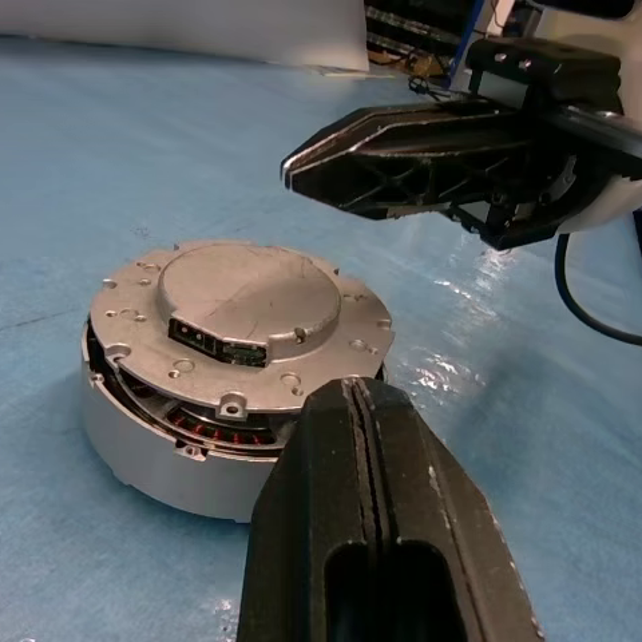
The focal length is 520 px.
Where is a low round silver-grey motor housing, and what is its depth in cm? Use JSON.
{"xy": [210, 340], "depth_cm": 13.4}
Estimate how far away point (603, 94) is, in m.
0.147
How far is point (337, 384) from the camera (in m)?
0.095
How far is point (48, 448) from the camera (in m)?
0.151
